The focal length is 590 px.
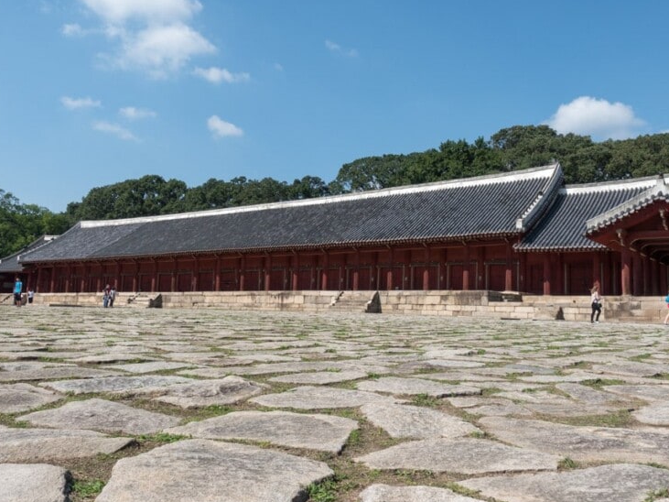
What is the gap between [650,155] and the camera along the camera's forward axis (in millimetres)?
49599

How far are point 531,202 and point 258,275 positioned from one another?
48.9 feet

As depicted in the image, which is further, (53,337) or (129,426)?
(53,337)

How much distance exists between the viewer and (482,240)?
1019 inches

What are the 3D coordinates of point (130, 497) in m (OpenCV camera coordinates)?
(-0.57, 0.69, 1.64)

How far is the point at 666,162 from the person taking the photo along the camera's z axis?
48.8 m

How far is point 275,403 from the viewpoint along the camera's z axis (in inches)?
121

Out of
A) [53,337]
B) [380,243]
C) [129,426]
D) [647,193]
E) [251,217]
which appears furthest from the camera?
[251,217]

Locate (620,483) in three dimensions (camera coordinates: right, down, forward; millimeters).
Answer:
(905, 733, 1863)

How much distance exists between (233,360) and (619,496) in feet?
11.9

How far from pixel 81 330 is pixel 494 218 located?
20.8 m

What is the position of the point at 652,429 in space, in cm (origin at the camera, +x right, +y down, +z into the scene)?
(146, 82, 270)

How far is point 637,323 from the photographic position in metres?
17.4

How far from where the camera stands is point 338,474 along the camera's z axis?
6.37 feet

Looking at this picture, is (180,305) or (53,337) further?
(180,305)

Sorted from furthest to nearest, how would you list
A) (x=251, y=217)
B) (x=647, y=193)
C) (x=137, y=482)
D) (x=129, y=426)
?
(x=251, y=217), (x=647, y=193), (x=129, y=426), (x=137, y=482)

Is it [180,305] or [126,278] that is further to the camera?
[126,278]

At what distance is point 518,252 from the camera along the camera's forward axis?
25.5 metres

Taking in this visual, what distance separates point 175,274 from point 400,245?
15.1 metres

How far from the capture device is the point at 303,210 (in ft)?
116

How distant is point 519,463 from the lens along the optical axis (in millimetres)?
2065

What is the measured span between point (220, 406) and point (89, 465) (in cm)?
109

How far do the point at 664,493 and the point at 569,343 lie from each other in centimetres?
677
